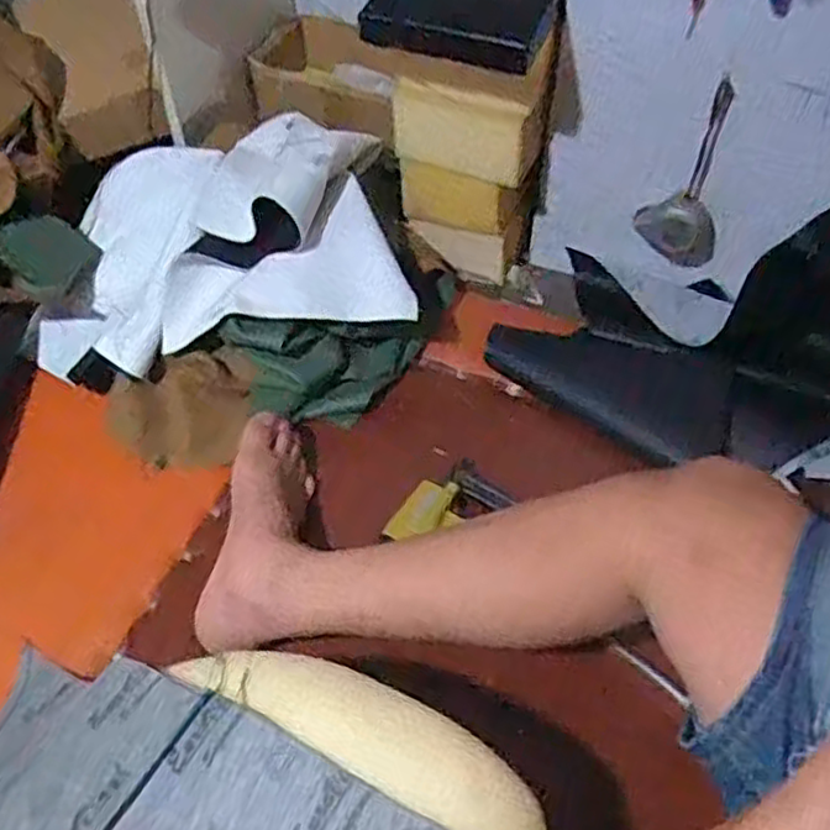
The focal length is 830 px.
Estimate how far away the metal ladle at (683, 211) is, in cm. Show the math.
Endpoints: (724, 76), (698, 267)
True span ≈ 20.7 cm
Span in pixels = sqrt((724 - 698)^2 + (267 - 76)^2) = 193 px
Distance from the camera = focal length * true span / span in pixels = 830 * 20.7 / 193 = 89.0 cm
